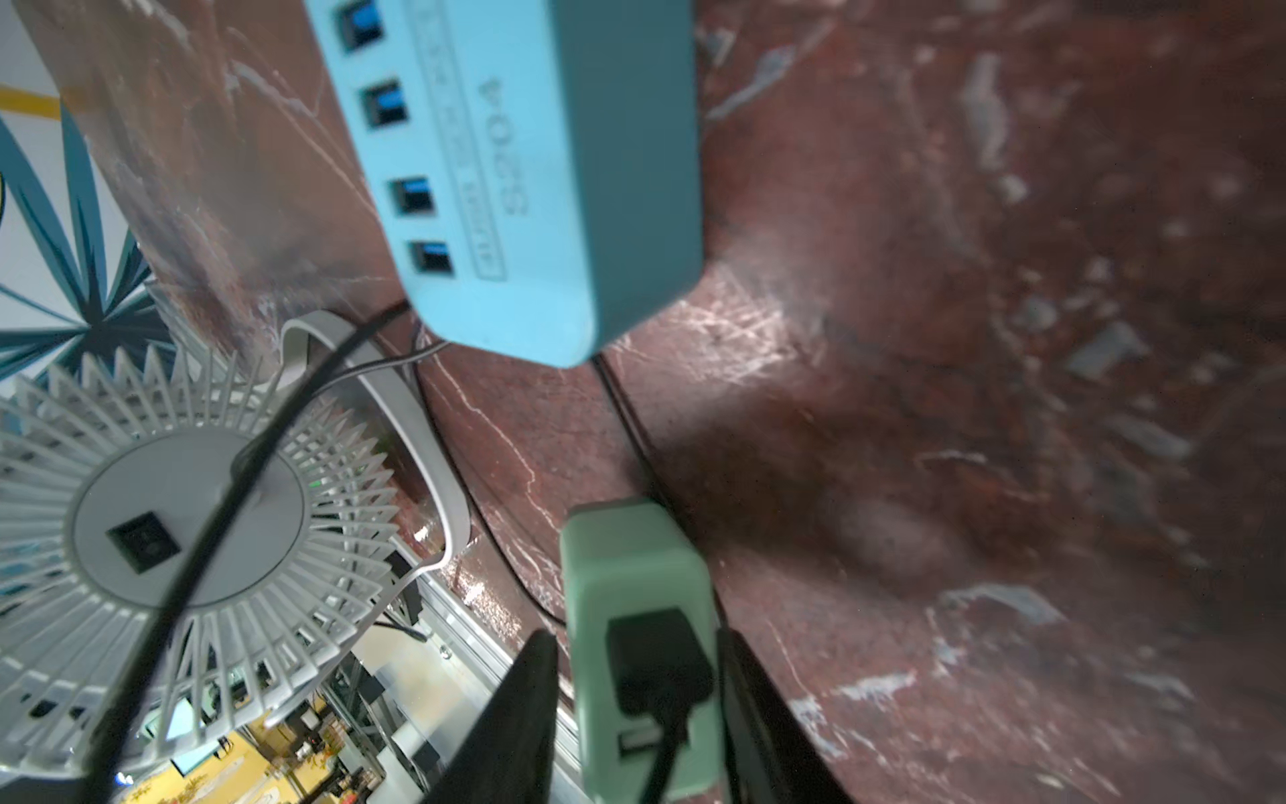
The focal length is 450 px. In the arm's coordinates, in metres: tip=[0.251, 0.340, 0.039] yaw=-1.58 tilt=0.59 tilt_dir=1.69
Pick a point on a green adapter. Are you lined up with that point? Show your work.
Green adapter: at (630, 558)
Spot straight below the gripper: (637, 654)
Error right in the image ≈ -0.004 m
Error up in the image ≈ 0.022 m
Image right, in the arm's axes = (cos(yaw), sin(yaw)) = (cos(-1.58), sin(-1.58)) = (-0.009, -1.000)
Image up, in the arm's axes = (-sin(yaw), cos(yaw)) = (1.000, -0.009)
Move = error right × image right + error up × image up = -0.004 × (-0.009, -1.000) + 0.022 × (1.000, -0.009) = (0.022, 0.004) m
New position = tip + move = (0.251, 0.340) + (0.022, 0.004) = (0.273, 0.344) m
Length of the move = √(0.022² + 0.004²) = 0.022 m
Lined up (within 0.02 m)? 0.022 ≥ 0.02, so no
